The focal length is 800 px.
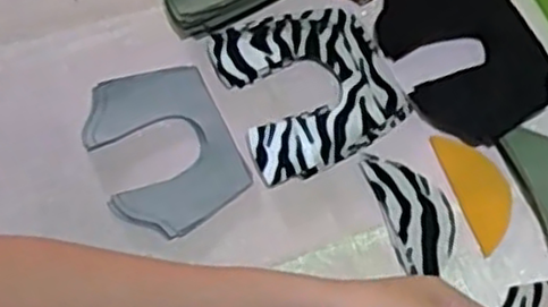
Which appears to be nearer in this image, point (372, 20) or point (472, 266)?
point (472, 266)

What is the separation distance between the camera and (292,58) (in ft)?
2.356

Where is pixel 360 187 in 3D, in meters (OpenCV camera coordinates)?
(0.072, 0.029, 0.674)

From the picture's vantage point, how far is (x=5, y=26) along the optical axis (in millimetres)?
725

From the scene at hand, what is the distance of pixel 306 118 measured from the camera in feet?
2.271

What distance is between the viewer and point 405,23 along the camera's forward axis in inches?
29.78

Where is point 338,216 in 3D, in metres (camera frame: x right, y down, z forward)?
(0.054, 0.053, 0.666)

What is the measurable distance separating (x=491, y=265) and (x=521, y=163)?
0.097 metres

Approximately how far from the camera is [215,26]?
2.399 ft

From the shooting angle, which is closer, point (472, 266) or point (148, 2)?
point (472, 266)

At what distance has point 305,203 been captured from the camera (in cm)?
66.9

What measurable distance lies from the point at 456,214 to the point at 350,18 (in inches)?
8.17

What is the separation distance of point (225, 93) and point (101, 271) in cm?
33.4

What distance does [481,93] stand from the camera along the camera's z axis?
2.342 ft

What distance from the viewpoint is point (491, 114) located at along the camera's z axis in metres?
0.707

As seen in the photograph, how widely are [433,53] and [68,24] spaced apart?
0.338m

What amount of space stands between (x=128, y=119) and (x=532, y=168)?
1.140 ft

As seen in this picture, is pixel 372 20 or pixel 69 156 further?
pixel 372 20

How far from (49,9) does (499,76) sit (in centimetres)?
41.3

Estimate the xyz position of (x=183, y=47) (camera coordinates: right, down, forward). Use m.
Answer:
(-0.083, -0.098, 0.729)

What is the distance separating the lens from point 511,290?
0.649 metres
